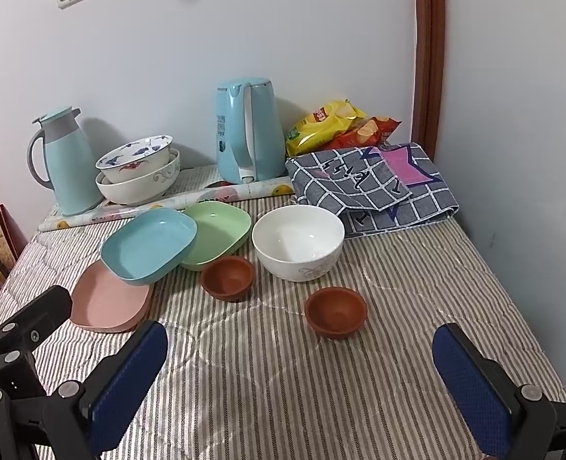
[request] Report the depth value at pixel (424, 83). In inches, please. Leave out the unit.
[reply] 25.1
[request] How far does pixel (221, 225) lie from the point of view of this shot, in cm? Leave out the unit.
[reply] 52.8
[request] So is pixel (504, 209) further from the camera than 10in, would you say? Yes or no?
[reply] Yes.
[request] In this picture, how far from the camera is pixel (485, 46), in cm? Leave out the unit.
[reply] 42.1
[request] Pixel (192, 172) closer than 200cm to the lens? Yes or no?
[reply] Yes.
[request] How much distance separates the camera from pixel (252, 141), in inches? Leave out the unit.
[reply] 22.2
